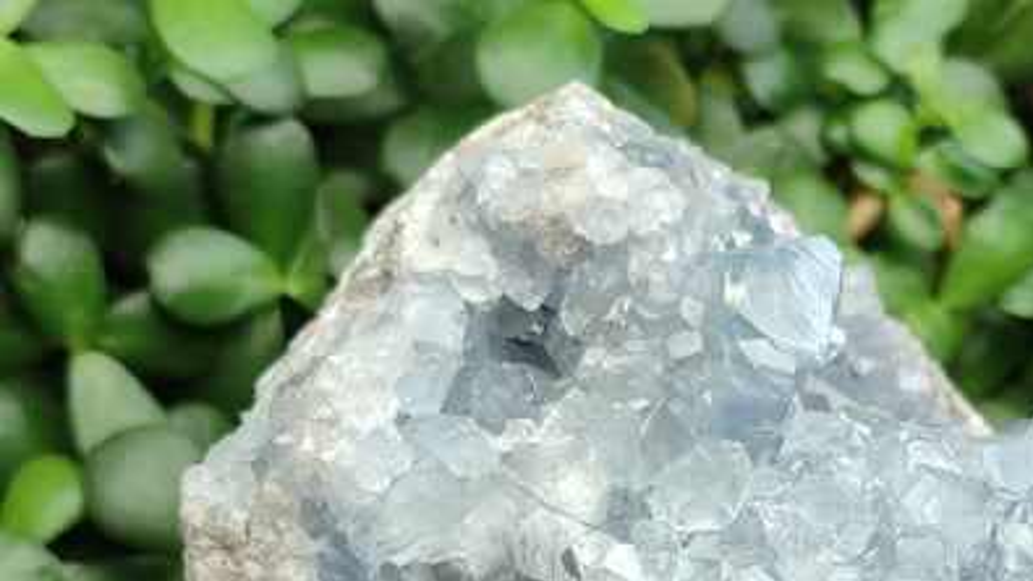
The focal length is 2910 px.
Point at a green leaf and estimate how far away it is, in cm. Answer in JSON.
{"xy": [268, 184], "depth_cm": 37.6}
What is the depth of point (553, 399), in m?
0.314
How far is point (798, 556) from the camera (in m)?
0.299
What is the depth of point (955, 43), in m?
0.431
